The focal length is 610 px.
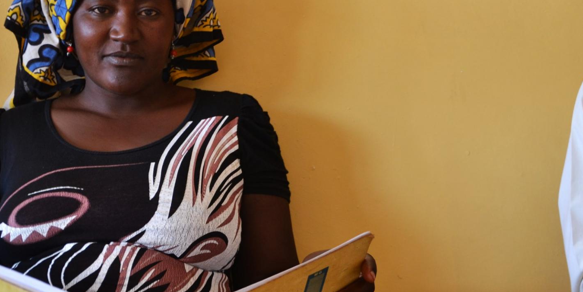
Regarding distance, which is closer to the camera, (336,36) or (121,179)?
(121,179)

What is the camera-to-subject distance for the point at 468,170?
1451 millimetres

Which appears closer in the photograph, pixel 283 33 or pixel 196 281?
pixel 196 281

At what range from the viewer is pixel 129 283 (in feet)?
3.40

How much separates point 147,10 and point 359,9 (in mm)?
510

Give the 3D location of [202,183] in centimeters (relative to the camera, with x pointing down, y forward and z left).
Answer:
(7, 115, 17)

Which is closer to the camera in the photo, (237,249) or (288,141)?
(237,249)

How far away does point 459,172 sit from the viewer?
1.45 metres

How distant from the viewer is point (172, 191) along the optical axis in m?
1.11

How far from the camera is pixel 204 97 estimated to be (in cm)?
126

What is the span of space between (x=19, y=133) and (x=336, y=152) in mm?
689

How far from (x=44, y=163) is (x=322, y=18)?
0.69 metres

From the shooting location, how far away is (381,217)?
143cm

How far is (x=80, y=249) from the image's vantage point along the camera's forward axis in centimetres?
105

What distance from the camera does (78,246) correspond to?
3.47ft

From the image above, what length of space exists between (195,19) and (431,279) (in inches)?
31.5

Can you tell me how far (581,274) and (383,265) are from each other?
0.42m

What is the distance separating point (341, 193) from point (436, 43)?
410 mm

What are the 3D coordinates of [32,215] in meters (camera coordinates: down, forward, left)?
(0.13, 1.07, 0.46)

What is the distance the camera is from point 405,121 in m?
1.43

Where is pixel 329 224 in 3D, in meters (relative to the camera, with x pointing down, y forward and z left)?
(0.18, 1.43, -0.09)
